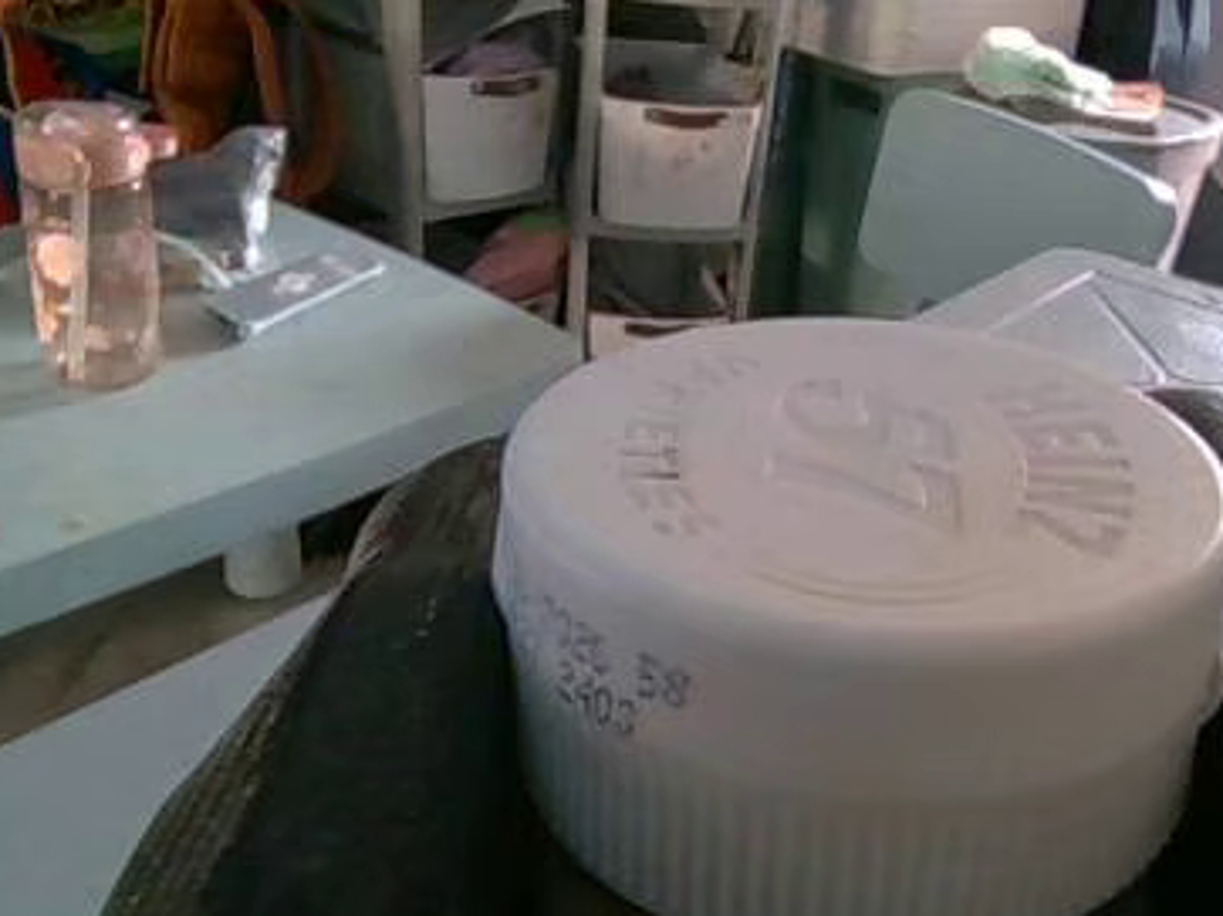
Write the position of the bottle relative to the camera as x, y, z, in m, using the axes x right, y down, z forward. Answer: -0.402, -0.181, 0.853
